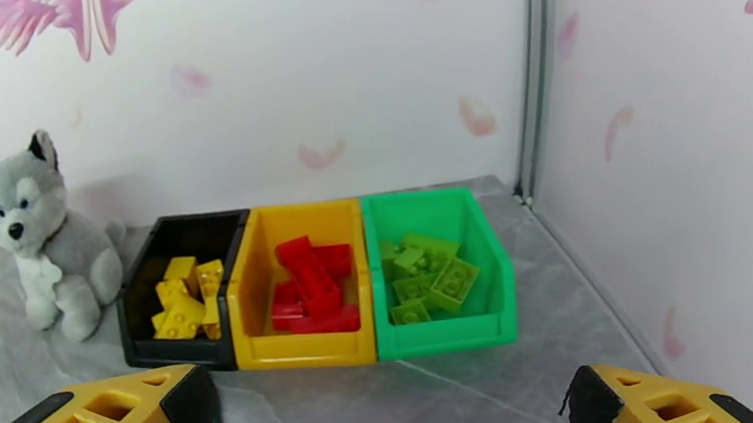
Distance from the fingertips to the green bin at (441,334): 10 inches.
From the hand's current position, the black bin at (182,243) is to the left.
The sideways correction needed to align the end effector with the yellow bin at (302,344) is 3 inches left.
In the gripper's forward direction, the gap from the tips to the yellow bin at (302,344) measures 7 inches.
